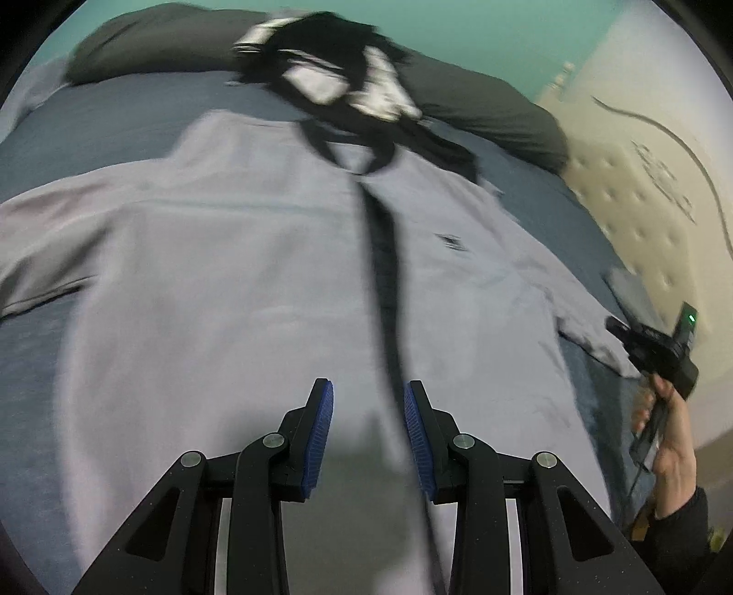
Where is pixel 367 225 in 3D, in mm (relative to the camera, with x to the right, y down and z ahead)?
(0, -98, 298)

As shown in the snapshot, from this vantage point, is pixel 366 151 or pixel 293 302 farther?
pixel 366 151

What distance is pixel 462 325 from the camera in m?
0.267

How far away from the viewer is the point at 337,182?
0.321 metres

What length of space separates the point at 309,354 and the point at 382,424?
0.074 m

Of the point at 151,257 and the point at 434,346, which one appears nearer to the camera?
the point at 151,257

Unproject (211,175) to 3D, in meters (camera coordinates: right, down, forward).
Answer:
(-0.157, -0.141, 0.231)

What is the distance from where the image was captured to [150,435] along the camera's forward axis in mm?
128

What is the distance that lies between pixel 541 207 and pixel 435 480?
82.3 centimetres

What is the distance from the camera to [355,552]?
0.452 ft

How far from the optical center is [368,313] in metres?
0.244

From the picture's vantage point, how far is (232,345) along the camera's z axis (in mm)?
180

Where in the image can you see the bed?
[115, 115]

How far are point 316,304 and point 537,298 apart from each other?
283 mm

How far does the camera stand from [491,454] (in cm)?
7.0

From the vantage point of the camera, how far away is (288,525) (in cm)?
13.6

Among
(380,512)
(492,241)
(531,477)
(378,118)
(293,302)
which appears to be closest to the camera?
(531,477)

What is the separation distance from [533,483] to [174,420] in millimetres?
188
